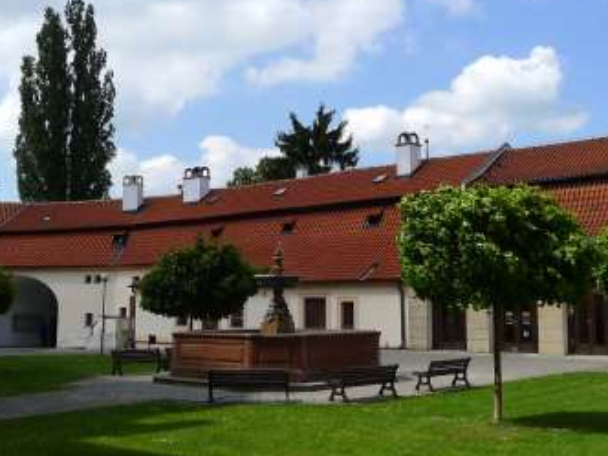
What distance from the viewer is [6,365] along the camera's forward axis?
3131 cm

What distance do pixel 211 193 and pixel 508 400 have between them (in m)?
34.8

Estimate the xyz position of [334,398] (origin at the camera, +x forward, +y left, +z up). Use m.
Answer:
(18.50, -0.65, -3.64)

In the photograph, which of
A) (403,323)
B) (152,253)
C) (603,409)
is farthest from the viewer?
(152,253)

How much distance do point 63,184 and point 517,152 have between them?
30.6 metres

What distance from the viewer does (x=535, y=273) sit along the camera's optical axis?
1399cm

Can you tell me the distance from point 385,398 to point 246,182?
5306 centimetres

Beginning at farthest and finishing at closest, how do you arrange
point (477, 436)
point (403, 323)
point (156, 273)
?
point (403, 323) → point (156, 273) → point (477, 436)

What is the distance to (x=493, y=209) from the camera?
45.4ft

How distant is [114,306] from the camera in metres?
47.8

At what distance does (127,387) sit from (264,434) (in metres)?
9.40

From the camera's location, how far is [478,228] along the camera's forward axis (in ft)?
45.9

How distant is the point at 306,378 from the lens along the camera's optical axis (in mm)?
20784

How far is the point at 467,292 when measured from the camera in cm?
1416

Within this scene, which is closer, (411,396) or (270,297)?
(411,396)

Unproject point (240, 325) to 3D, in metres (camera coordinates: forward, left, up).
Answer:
(42.48, 3.08, -4.74)

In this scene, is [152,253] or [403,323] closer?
[403,323]

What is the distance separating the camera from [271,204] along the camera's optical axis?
44.5 m

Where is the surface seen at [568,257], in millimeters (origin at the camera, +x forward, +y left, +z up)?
(13919, -4299, -476)

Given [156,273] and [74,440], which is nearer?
[74,440]

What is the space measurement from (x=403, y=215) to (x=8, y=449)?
7.24 meters

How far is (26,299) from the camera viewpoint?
5355 cm

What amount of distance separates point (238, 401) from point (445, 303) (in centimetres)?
604
